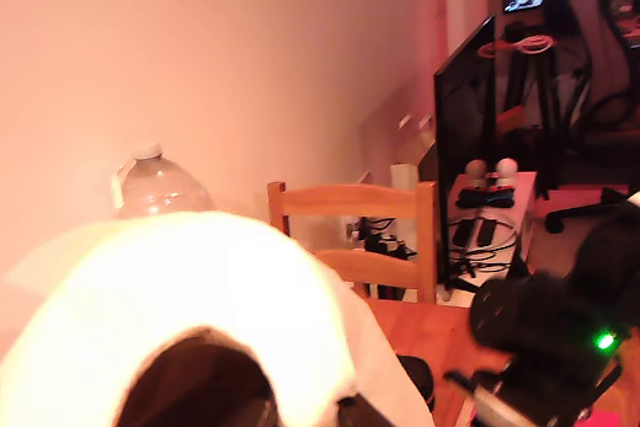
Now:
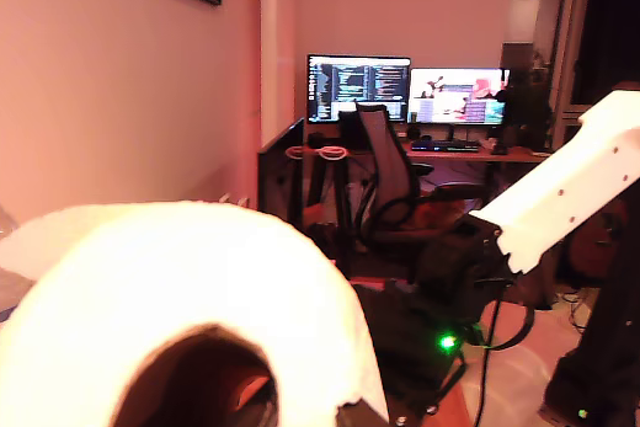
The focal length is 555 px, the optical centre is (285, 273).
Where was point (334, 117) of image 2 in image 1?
[536, 1]
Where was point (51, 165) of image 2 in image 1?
[233, 122]
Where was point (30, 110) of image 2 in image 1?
[210, 74]
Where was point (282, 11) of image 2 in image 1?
out of view
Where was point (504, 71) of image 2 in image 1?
out of view
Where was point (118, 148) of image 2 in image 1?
[293, 90]
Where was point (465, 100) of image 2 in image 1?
out of view
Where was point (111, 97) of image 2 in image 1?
[283, 41]
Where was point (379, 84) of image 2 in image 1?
out of view
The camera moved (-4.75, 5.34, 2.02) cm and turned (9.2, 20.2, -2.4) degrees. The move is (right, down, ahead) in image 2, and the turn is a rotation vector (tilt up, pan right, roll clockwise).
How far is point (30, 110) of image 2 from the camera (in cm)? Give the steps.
In image 1: (210, 74)
Lens distortion: small
Without the rotation = (210, 74) rotated by (-9.2, -20.2, 2.4) degrees = (8, 147)
Disparity in y = 147 - 110 = 37 px
Pixels from centre = 147 - 273 = -126 px
Depth = (focal length · move down - pixels from centre · move ahead) / disparity = (555 · 5.34 - (-126) · 2.02) / 37 = (2963.7 - (-254.52)) / 37 = 3218.22 / 37 = 87.0 cm
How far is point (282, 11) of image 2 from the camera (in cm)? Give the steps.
In image 1: out of view, so can't triangulate
Depth ≈ 226.6 cm
